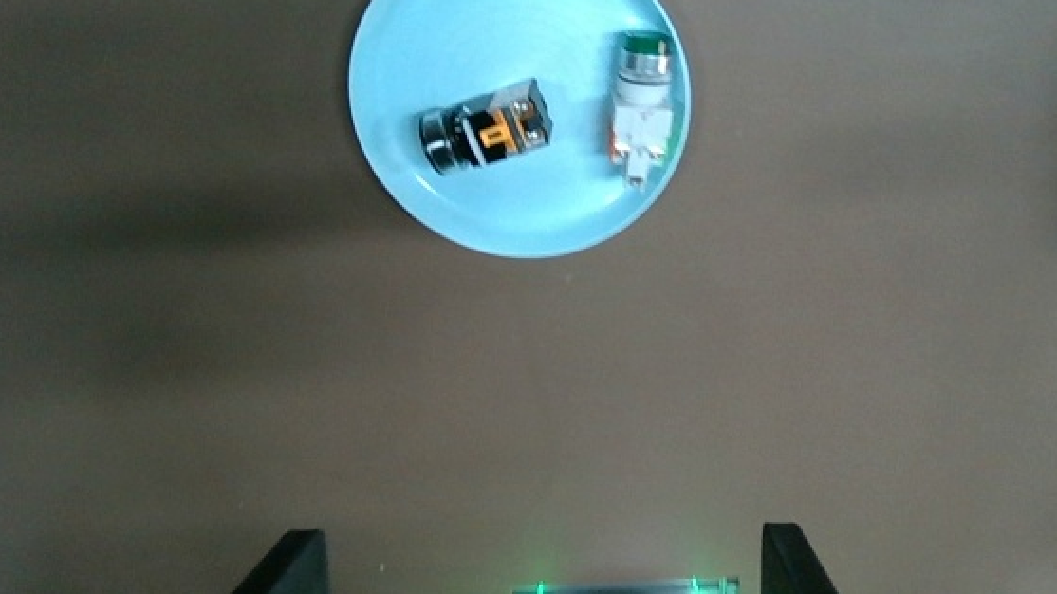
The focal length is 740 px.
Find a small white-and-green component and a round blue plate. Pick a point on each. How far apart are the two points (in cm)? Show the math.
Small white-and-green component: pixel (642, 107), depth ≈ 38.5 cm
Round blue plate: pixel (410, 37), depth ≈ 39.5 cm
Difference in the image plane ≈ 13.0 cm
Depth difference = 39.5 - 38.5 = 1.0 cm
Distance = sqrt(difference in the image plane^2 + depth difference^2) = sqrt(13.0^2 + 1.0^2) = 13.0 cm
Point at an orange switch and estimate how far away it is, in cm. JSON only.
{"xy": [486, 133], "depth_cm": 39.0}
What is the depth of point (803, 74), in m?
0.412
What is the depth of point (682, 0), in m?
0.391
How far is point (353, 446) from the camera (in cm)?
54.9
